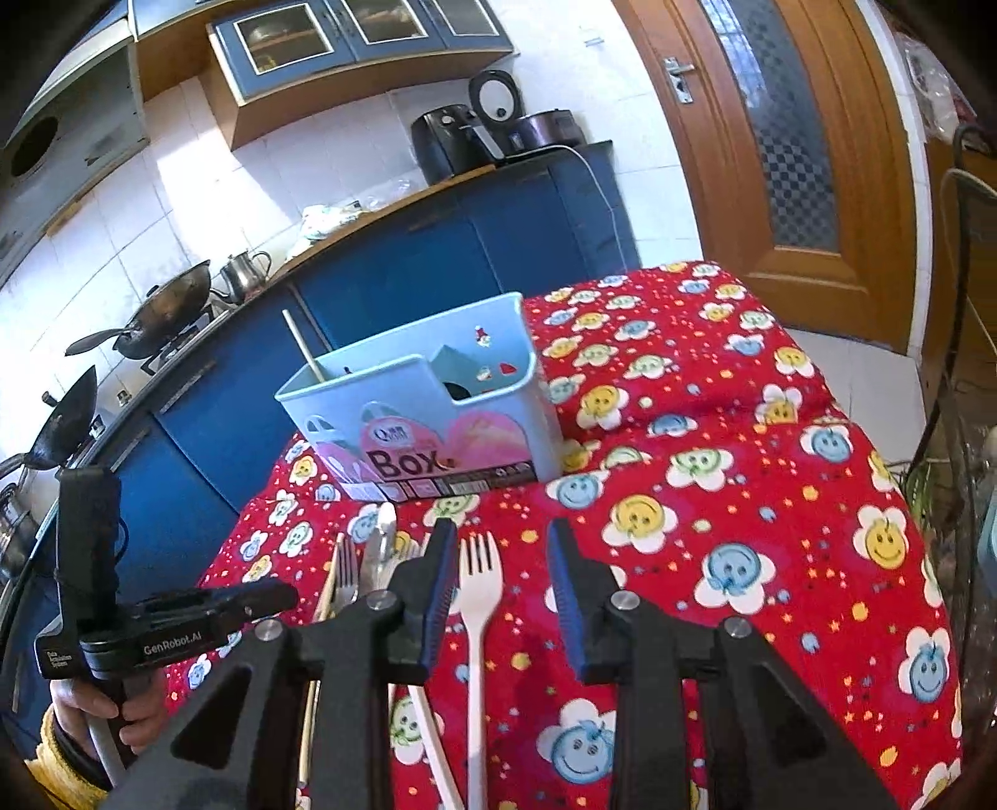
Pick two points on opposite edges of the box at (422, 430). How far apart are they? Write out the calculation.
Physical size ≈ 12.6 cm
Edges: (393, 329), (442, 495)
Size in pixels = √((442 − 393)² + (495 − 329)²) = 173 px
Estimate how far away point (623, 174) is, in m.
1.175
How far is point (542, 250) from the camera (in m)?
1.046
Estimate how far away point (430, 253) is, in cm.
81.9
